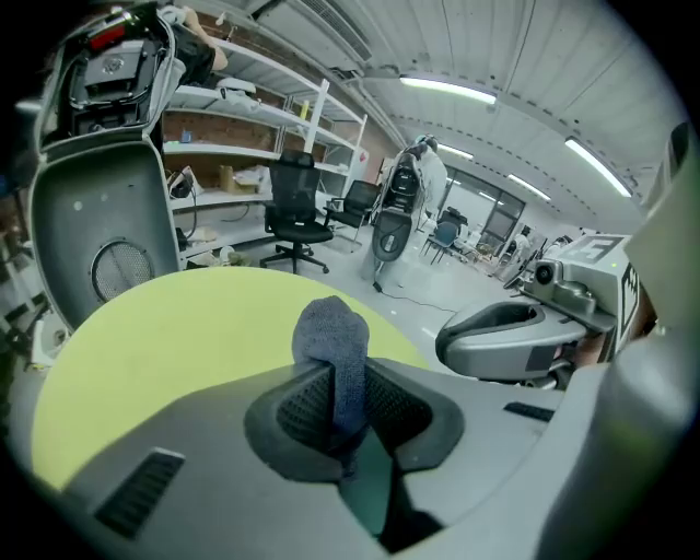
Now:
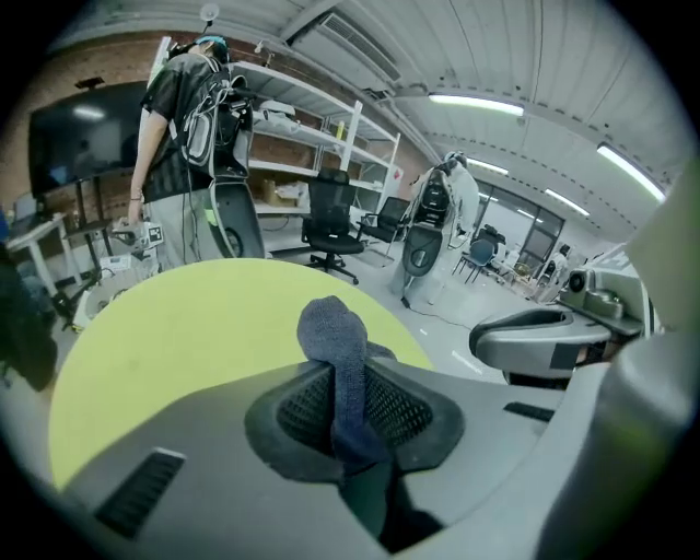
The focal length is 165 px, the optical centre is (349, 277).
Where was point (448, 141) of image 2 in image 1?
[415, 124]
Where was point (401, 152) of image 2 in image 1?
[367, 134]
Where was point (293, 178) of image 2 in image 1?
[252, 162]
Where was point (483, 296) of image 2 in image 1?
[448, 276]
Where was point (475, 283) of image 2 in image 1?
[440, 264]
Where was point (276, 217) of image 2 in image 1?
[235, 206]
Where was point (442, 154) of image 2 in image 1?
[408, 137]
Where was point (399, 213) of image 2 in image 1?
[366, 198]
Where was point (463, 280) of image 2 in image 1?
[429, 261]
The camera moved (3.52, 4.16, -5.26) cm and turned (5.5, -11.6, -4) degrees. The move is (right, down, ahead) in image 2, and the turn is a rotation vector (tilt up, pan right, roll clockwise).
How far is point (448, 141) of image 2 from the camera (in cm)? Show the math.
In image 1: (415, 124)
Lens distortion: too large to triangulate
Depth ~ 336.3 cm
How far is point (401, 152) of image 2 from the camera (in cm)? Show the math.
In image 1: (367, 134)
Lens distortion: too large to triangulate
Depth ~ 351.9 cm
